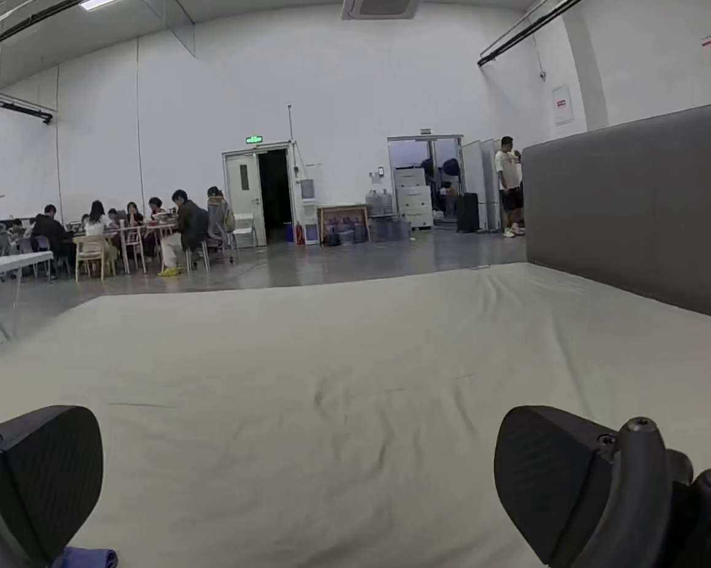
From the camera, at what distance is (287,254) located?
5.915 m

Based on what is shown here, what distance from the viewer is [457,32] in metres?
6.544

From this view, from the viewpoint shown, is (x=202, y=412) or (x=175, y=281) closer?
(x=202, y=412)

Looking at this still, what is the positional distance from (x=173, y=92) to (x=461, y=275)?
754.9 centimetres

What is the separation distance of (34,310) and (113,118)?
5.580m

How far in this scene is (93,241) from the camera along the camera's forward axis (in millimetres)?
4207

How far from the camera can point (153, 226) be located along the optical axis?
4366 millimetres

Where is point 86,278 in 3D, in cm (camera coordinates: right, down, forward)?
(-426.7, 3.3, 450.2)

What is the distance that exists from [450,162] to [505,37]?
3568mm

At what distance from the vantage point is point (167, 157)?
6.387 metres

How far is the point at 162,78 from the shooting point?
5945 millimetres

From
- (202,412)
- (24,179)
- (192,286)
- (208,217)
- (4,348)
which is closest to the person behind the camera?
(202,412)

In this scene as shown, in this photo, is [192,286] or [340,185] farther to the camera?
[340,185]

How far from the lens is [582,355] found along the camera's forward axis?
0.629 meters

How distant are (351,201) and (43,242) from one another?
5.936 meters

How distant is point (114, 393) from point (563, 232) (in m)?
1.489

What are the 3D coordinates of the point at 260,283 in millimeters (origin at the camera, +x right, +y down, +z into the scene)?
(-1080, 7, 3895)

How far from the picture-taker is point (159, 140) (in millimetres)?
6275

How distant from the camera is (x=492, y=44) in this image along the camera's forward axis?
6244 millimetres

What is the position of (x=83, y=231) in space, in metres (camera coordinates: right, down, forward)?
(-4.435, -0.754, 4.525)

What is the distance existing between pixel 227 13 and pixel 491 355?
8.339 metres

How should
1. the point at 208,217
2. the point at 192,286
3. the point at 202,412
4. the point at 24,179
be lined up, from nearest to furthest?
the point at 202,412
the point at 192,286
the point at 208,217
the point at 24,179
